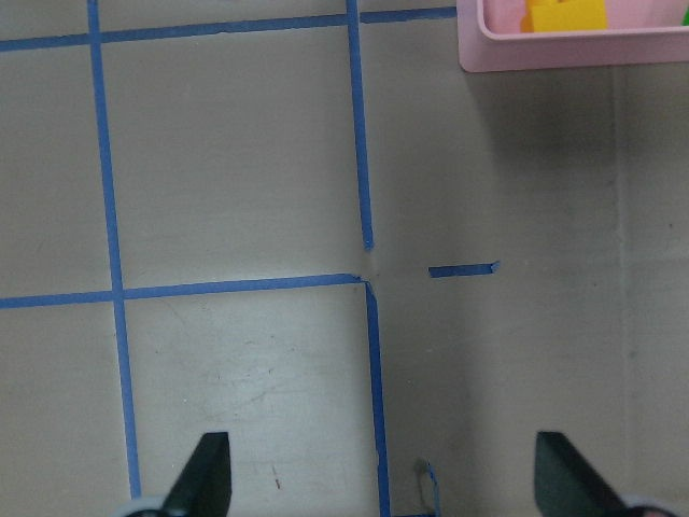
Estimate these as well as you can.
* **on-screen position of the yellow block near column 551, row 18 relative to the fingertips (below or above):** above
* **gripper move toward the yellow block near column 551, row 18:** 16.4 cm right, 23.6 cm up, 30.6 cm forward
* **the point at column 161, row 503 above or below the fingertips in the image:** below
